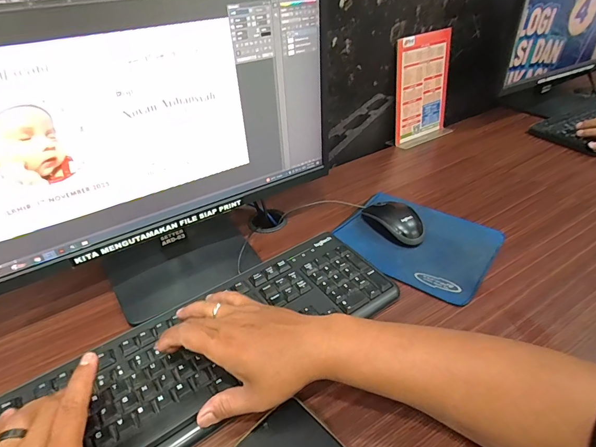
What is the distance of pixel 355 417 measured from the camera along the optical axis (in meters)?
0.344

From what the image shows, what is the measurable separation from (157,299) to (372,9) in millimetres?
591

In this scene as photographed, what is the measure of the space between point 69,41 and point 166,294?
0.295m

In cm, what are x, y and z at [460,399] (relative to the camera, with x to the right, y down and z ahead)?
(12.8, 14.0, 28.7)

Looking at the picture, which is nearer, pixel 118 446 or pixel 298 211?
pixel 118 446

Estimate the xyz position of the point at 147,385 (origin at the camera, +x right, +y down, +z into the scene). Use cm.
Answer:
(-15.0, 16.2, 36.0)

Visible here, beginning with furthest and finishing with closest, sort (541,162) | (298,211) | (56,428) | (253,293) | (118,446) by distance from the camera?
(541,162)
(298,211)
(253,293)
(118,446)
(56,428)

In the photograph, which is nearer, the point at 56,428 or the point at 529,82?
the point at 56,428

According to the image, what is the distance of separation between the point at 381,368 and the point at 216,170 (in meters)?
0.307

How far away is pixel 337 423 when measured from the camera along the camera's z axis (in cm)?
34.2

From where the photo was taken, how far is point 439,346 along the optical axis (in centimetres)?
30.6

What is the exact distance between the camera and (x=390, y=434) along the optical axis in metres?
0.329

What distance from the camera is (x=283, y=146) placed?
0.513 m

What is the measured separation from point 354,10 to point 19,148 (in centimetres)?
54.0

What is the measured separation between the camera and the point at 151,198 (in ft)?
1.519

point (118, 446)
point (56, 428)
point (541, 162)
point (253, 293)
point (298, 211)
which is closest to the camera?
point (56, 428)

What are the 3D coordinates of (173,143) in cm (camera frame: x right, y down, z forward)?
(-14.6, -9.4, 42.7)

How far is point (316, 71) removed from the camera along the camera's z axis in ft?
1.593

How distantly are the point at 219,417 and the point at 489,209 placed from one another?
22.18 inches

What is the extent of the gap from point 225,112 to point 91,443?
0.364 metres

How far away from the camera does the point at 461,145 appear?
0.850 metres

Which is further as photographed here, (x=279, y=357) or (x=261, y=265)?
(x=261, y=265)

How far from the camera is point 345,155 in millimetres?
869
